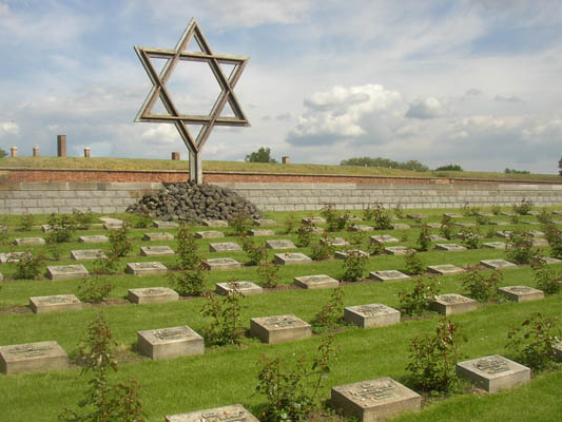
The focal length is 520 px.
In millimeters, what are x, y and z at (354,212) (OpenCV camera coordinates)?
(2644, 57, 18761)

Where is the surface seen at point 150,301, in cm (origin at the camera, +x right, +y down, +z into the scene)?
(-178, 123, 708)

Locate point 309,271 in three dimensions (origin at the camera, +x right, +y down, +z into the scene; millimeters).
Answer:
(524, 1118, 9634)

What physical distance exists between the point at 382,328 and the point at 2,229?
342 inches

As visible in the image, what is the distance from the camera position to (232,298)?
6.01 meters

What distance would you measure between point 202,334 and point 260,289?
207cm

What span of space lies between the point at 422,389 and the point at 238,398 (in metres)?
1.67

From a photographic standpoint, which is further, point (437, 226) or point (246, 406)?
point (437, 226)

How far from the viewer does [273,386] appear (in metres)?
3.84

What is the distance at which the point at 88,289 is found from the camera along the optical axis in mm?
6996

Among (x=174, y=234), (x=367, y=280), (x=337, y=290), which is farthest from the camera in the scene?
(x=174, y=234)

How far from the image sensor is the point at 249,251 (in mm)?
9890

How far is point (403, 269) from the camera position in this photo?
33.1 ft

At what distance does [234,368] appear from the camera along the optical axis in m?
5.01

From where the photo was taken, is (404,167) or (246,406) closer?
(246,406)

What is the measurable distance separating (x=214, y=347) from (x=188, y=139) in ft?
36.9

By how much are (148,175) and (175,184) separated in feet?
23.3

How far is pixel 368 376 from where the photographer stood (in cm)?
492

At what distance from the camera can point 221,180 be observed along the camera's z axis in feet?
81.7

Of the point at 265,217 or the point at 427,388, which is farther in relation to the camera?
the point at 265,217

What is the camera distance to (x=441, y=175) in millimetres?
35451

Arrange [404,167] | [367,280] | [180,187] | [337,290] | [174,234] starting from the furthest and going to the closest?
[404,167]
[180,187]
[174,234]
[367,280]
[337,290]

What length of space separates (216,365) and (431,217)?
1453cm
